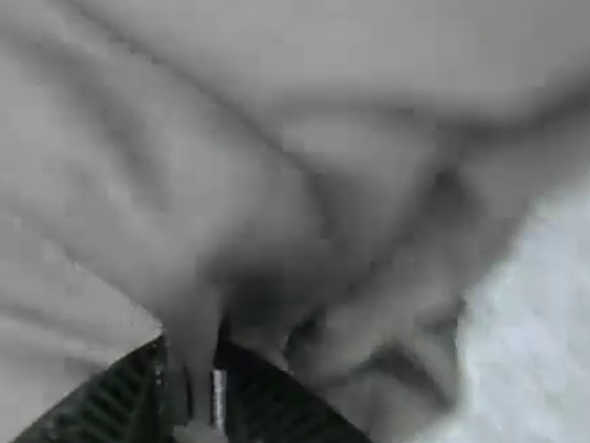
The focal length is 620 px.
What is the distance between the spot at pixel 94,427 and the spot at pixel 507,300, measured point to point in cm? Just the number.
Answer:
15.2
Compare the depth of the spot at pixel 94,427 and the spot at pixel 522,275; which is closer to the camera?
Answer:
spot at pixel 94,427
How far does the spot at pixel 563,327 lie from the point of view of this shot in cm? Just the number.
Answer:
21.6
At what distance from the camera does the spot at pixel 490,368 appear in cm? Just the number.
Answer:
22.0
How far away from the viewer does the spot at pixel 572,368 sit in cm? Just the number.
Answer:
22.3
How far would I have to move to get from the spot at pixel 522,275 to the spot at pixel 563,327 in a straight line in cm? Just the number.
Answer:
2.6
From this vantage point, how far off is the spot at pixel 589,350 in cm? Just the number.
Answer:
22.1
